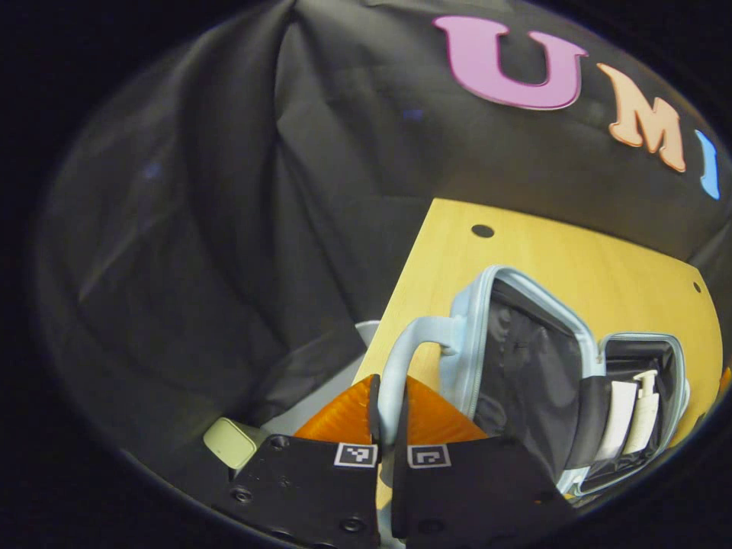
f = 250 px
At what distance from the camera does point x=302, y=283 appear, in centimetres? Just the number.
74.4
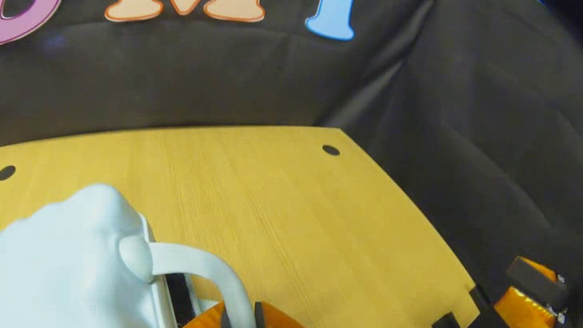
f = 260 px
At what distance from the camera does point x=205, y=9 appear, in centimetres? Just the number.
43.2
